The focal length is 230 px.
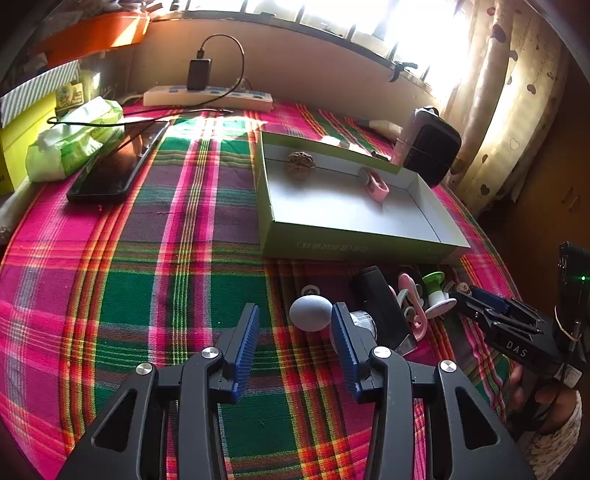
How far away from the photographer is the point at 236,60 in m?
0.387

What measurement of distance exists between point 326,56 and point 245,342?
0.628 m

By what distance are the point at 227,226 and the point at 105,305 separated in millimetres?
108

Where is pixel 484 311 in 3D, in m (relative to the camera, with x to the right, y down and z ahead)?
(0.169, 0.054, 0.145)

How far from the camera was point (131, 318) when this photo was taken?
0.348 ft

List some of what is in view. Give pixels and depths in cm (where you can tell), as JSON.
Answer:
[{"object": "tissue pack", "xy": [70, 144]}, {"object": "dark phone", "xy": [114, 166], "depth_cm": 17.3}, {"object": "shallow green-and-white box", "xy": [353, 236], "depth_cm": 15.9}, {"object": "power strip", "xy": [206, 98], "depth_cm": 32.2}, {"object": "black block", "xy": [379, 307], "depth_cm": 13.7}]

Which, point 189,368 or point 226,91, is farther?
point 226,91

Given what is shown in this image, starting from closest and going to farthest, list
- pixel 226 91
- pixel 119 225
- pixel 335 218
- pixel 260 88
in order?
pixel 119 225
pixel 335 218
pixel 226 91
pixel 260 88

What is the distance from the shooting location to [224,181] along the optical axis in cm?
20.5

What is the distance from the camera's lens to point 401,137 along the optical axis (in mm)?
319

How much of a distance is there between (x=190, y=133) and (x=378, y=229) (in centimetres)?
26.5

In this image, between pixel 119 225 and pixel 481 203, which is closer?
pixel 119 225

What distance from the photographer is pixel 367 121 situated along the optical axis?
0.512 meters

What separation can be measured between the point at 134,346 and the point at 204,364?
67mm

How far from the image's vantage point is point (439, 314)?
0.536 feet

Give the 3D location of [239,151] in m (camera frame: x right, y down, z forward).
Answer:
(-0.066, -0.117, 0.246)

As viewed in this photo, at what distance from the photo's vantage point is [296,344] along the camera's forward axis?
130 mm

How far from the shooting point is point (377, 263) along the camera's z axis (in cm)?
19.6
